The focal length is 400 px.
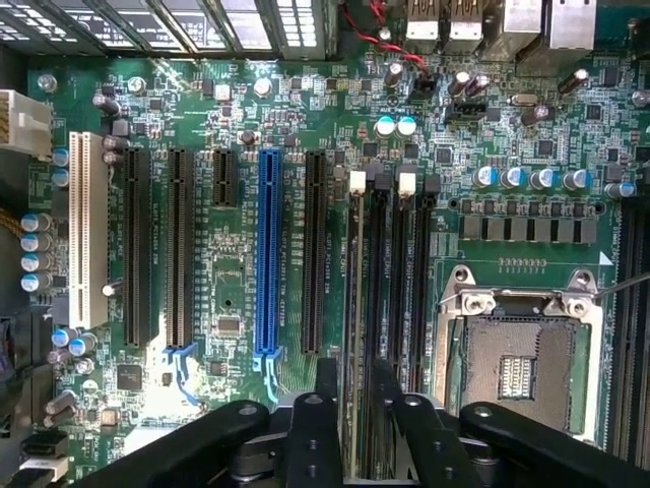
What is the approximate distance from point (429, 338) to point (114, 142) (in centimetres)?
16.6

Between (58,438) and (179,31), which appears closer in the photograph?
(179,31)

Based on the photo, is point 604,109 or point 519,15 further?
point 604,109

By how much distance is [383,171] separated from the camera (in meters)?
0.182

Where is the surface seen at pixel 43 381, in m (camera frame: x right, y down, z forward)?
(-0.129, 0.061, 0.182)

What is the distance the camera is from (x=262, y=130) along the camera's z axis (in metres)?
0.183

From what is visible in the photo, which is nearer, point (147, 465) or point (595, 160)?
point (147, 465)

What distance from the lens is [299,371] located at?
0.188 meters

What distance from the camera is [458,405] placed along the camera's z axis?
185mm

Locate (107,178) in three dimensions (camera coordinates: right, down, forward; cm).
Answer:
(-9.9, -3.2, 18.2)

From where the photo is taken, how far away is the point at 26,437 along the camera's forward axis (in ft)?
0.614

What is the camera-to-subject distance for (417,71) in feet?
0.583

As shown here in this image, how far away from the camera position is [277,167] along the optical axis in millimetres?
175

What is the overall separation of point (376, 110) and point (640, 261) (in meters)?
0.138

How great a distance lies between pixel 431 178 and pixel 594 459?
0.358 feet

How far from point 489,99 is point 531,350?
116 millimetres

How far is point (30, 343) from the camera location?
0.573 feet
